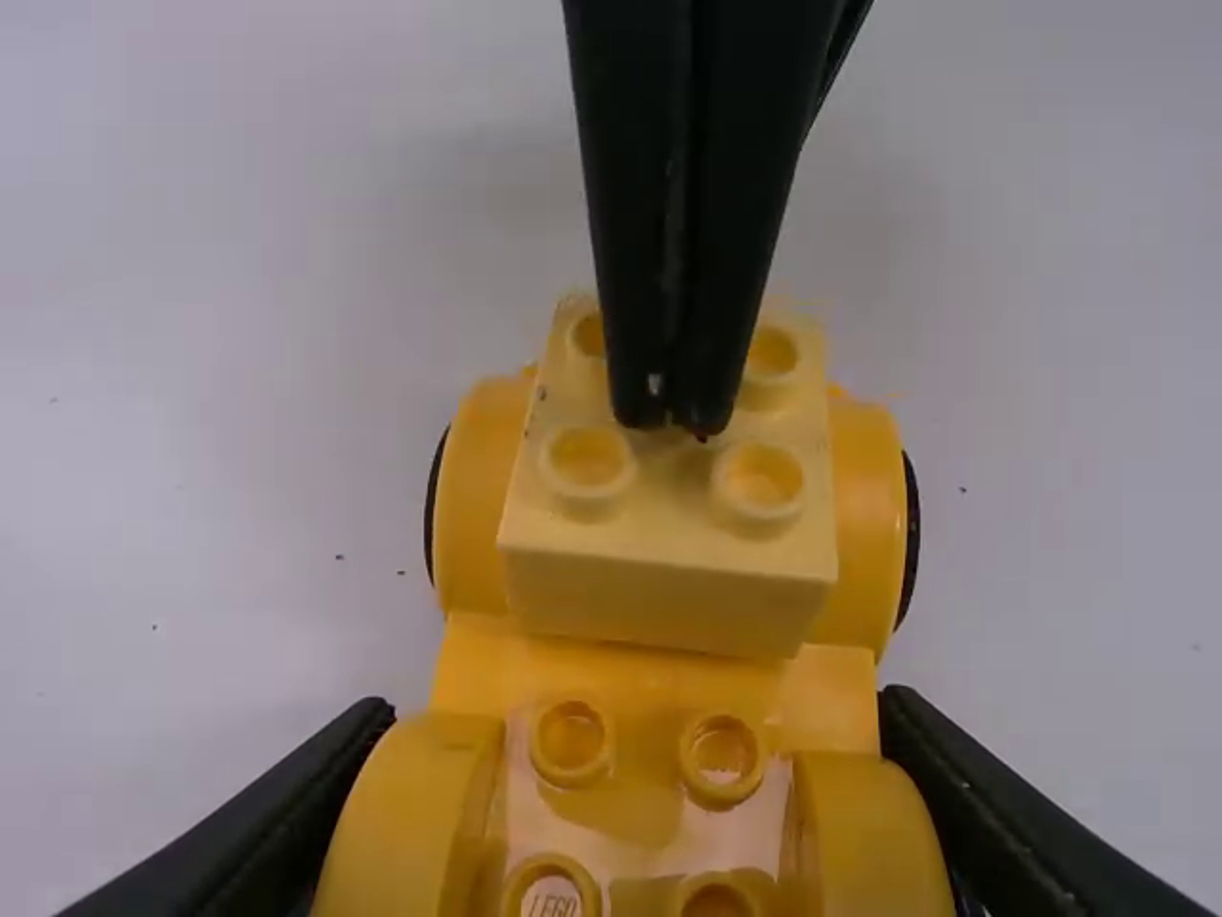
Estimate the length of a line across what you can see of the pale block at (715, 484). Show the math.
Real size ~ 3.2 cm
Edges: (515, 458), (835, 501)
Size in pixels = sqrt((835 - 515)**2 + (501 - 458)**2) = 323 px
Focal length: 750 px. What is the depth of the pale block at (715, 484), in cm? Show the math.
Distance = focal length * real size / size in pixels = 750 * 3.2 / 323 = 7.4 cm
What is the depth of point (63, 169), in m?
0.18
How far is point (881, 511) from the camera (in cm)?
8.6
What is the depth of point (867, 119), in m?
0.17
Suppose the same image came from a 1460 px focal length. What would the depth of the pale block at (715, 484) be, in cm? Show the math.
Distance = focal length * real size / size in pixels = 1460 * 3.2 / 323 = 14.5 cm
